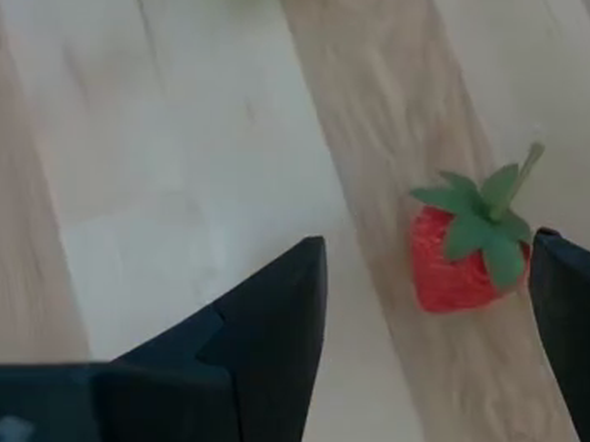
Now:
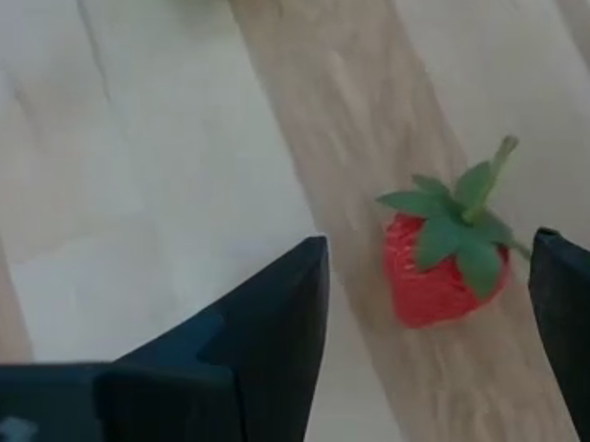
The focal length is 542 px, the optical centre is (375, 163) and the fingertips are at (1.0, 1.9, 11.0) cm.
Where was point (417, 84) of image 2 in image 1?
[451, 81]
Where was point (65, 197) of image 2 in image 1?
[113, 167]
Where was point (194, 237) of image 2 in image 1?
[231, 214]
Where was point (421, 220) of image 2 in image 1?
[450, 215]
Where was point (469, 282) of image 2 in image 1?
[491, 275]
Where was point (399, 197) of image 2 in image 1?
[429, 193]
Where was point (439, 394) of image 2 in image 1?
[454, 378]
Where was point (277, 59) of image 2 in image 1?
[320, 50]
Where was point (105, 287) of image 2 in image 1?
[148, 255]
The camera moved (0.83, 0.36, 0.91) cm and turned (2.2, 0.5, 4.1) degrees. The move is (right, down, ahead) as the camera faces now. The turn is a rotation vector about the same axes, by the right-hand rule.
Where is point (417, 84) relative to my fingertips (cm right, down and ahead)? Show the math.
Same point in image 1: (451, 81)
Lens distortion: small
Corrected for the turn = (451, 81) rotated by (-2.2, -0.5, -4.1) degrees = (441, 97)
Disparity in x = 441 - 417 = 24 px
Pixels from centre = 441 - 375 = 66 px
Depth = (focal length · move right - pixels from centre · move ahead) / disparity = (542 · 0.83 - 66 · 0.91) / 24 = (449.86 - 60.06) / 24 = 389.8 / 24 = 16.2 cm
Right of the camera = (x - centre x) · depth / focal length = (417 - 375) · 16.2 / 542 = 1.3 cm
Down from the camera = (y - centre y) · depth / focal length = (84 - 163) · 16.2 / 542 = -2.4 cm
Offset = (right, down, depth) - fingertips = (1.3, -2.4, 16.2) - (1.0, 1.9, 11.0) = (0.3, -4.3, 5.2) cm
Between the fingers? no
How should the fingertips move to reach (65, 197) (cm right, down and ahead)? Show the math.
Same point in image 1: (113, 167)
Lens distortion: small
Corrected for the turn = (113, 167) rotated by (-2.2, -0.5, -4.1) degrees = (108, 207)
Disparity in x = 108 - 65 = 43 px
Pixels from centre = 108 - 375 = -267 px
Depth = (focal length · move right - pixels from centre · move ahead) / disparity = (542 · 0.83 - (-267) · 0.91) / 43 = (449.86 - (-242.97)) / 43 = 692.83 / 43 = 16.1 cm
Right of the camera = (x - centre x) · depth / focal length = (65 - 375) · 16.1 / 542 = -9.2 cm
Down from the camera = (y - centre y) · depth / focal length = (197 - 163) · 16.1 / 542 = 1.0 cm
Offset = (right, down, depth) - fingertips = (-9.2, 1.0, 16.1) - (1.0, 1.9, 11.0) = (-10.2, -0.9, 5.1) cm
Between the fingers? no
